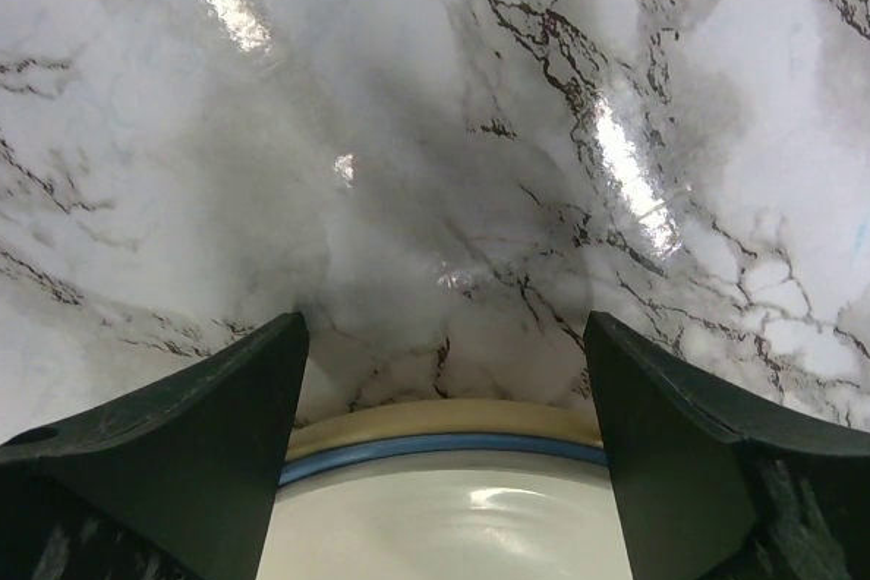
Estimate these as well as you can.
### What distance lies between the cream plate at (435, 525) and the tips of the gripper?
A: 1.9 cm B: 4.4 cm C: 6.8 cm D: 2.9 cm
C

